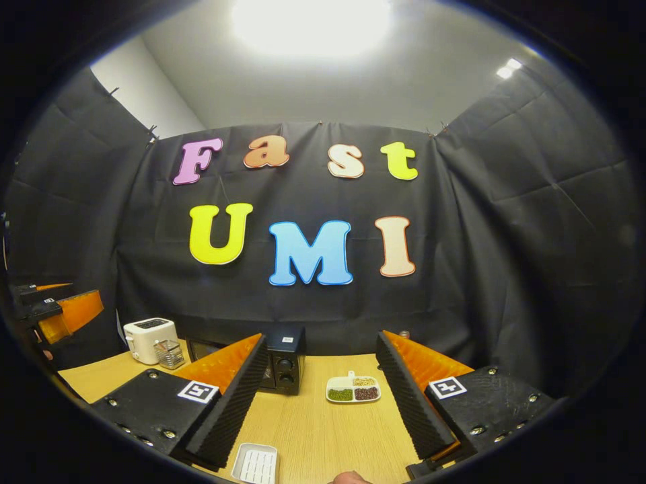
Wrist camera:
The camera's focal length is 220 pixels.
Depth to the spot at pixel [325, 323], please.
0.79 metres
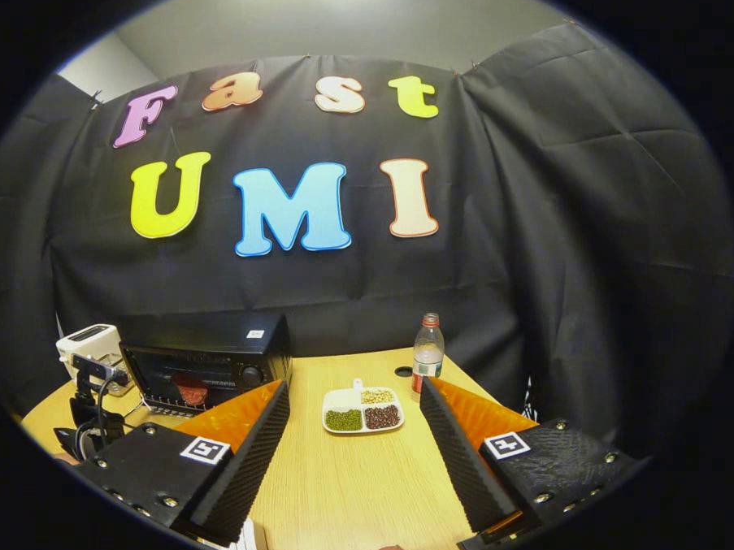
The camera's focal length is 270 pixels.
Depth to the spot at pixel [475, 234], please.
0.78 metres
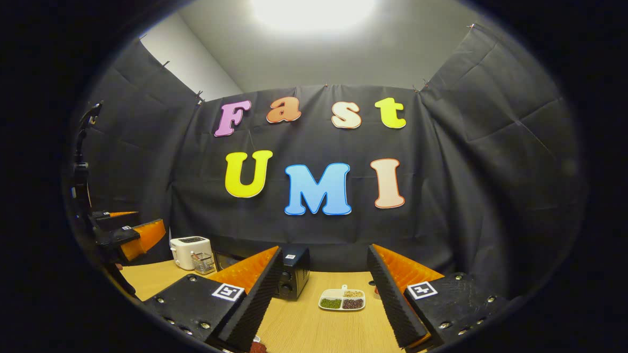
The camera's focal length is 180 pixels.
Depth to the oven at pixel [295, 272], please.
0.45 metres
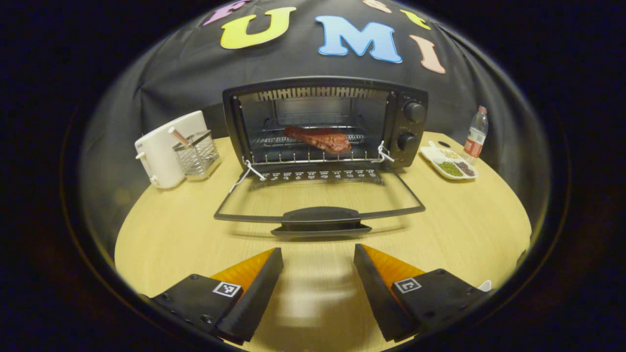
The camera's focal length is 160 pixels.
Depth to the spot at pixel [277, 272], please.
0.12 metres
